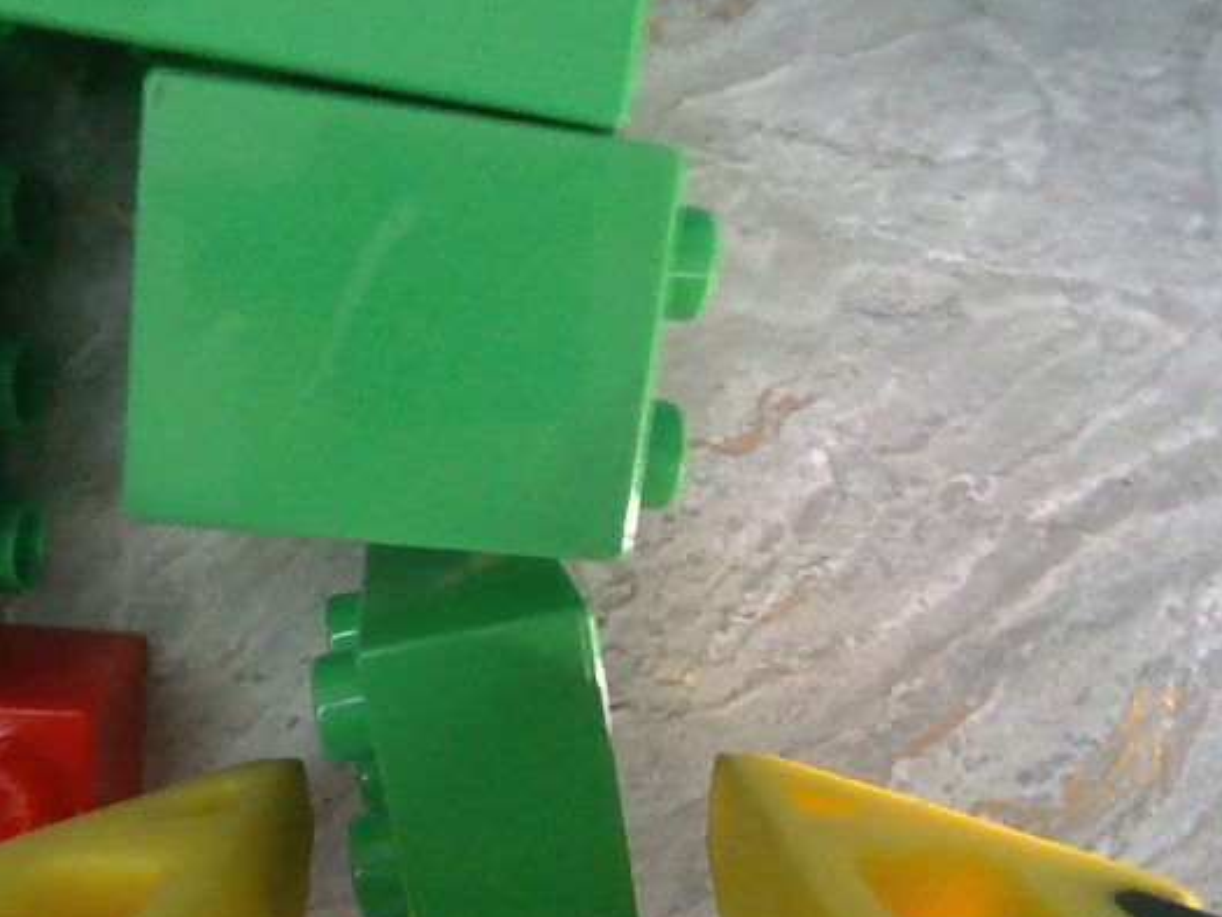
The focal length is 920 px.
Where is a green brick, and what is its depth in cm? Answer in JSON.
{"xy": [401, 306], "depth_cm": 6.6}
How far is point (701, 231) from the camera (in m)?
0.073
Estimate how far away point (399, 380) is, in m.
0.067
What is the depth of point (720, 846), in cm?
9.0
